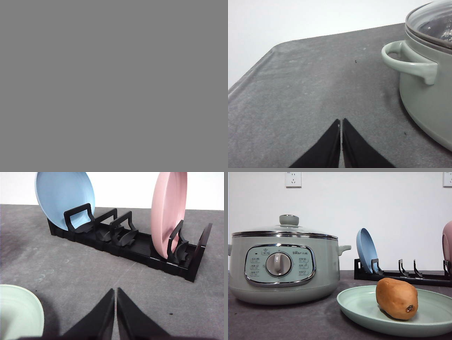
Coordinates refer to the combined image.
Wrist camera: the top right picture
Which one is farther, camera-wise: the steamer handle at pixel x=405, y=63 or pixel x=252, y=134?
pixel x=252, y=134
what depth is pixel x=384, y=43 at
0.548 m
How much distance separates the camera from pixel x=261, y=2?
0.678 m
